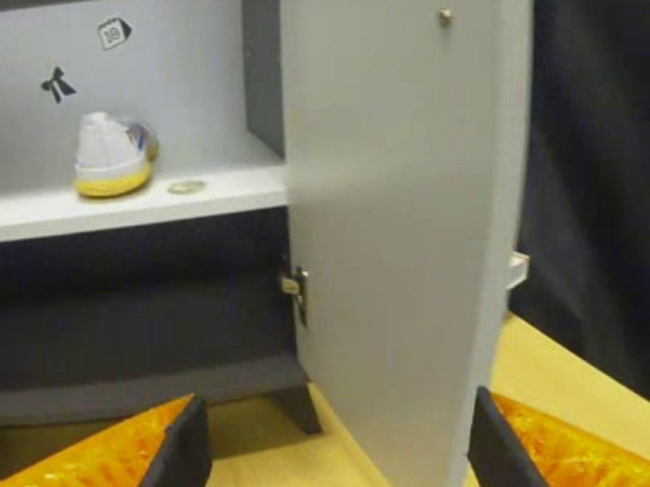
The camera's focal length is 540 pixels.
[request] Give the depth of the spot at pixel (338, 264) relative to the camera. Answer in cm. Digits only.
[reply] 35.5
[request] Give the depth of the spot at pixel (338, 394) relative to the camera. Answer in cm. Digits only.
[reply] 42.2
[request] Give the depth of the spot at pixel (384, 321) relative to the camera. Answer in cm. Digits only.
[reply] 30.5
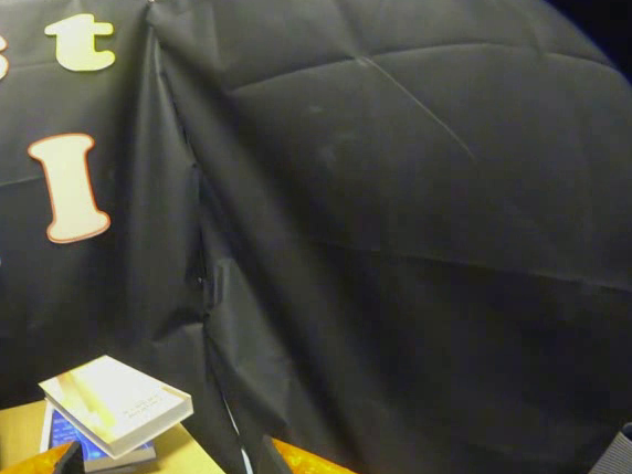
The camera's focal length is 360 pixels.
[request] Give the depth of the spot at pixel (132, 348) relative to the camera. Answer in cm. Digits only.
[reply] 76.3
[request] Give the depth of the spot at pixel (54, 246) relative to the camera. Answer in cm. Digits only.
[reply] 62.8
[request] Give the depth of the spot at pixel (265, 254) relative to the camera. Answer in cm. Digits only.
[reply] 72.9
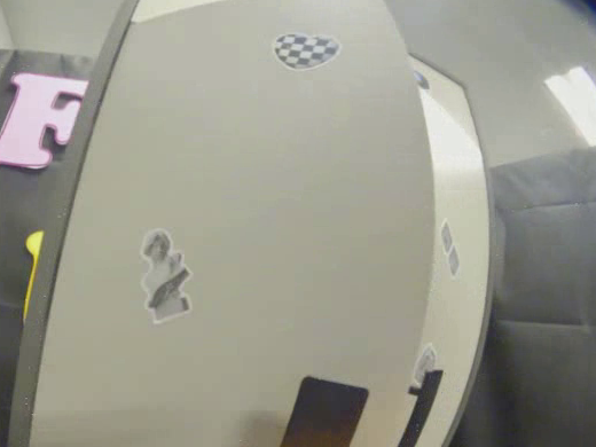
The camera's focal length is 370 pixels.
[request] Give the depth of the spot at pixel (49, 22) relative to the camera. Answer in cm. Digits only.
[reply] 166.9
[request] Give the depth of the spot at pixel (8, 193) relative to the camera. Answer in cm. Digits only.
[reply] 63.7
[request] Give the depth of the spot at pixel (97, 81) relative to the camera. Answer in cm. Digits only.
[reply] 29.0
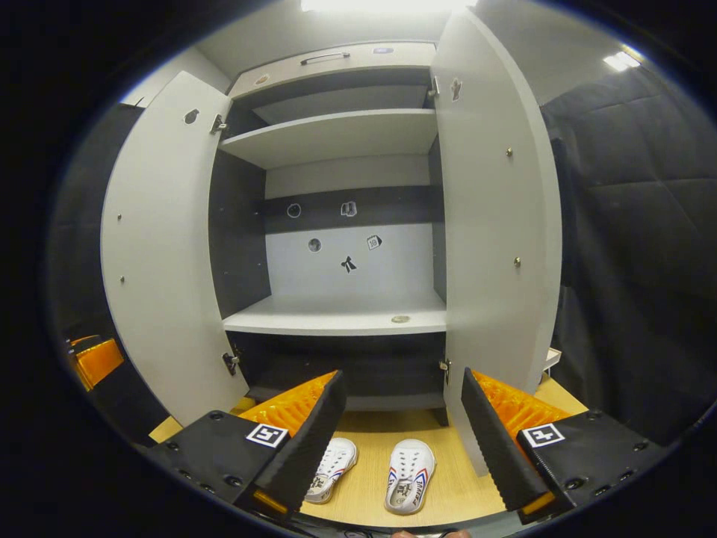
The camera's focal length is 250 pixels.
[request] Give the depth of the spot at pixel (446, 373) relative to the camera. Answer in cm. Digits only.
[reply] 37.8
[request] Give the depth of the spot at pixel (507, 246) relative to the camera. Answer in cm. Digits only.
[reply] 17.5
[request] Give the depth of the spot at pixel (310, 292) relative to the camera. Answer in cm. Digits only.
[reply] 71.4
